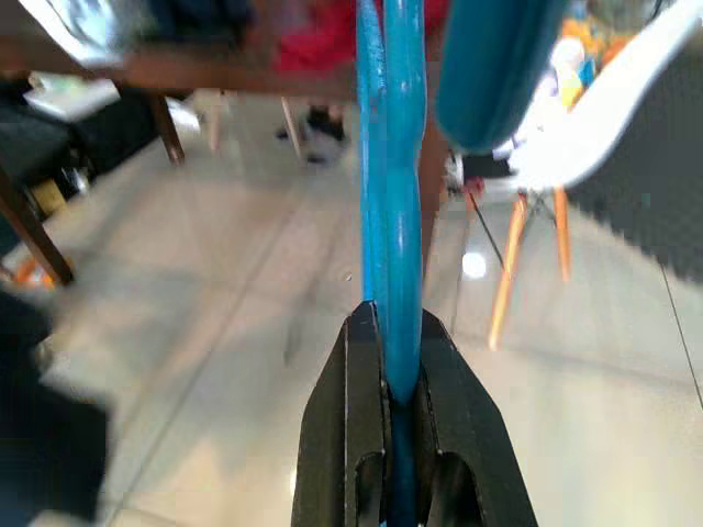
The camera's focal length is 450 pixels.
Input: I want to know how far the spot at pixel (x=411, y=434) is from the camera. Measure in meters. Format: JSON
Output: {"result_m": 0.072}
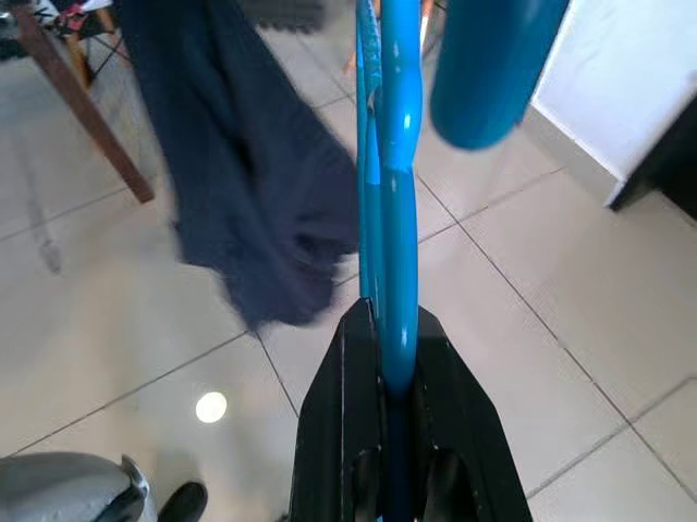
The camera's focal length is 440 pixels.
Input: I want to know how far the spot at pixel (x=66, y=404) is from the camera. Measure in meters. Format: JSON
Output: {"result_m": 0.906}
